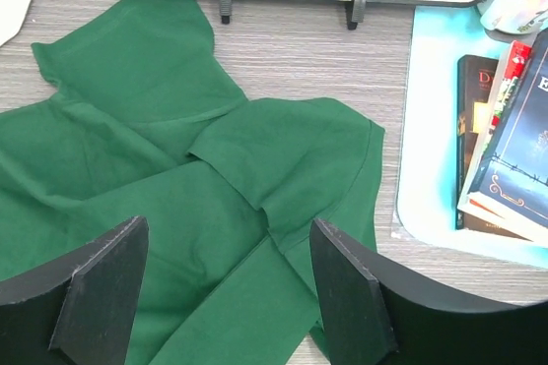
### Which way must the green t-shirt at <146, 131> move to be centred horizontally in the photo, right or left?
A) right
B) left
A

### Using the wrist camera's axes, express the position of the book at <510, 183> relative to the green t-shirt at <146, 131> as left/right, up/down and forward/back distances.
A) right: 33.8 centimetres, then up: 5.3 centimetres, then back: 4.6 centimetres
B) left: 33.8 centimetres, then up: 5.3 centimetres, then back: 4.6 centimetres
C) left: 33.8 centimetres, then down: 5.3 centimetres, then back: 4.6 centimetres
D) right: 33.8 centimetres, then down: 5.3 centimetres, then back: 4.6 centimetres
D

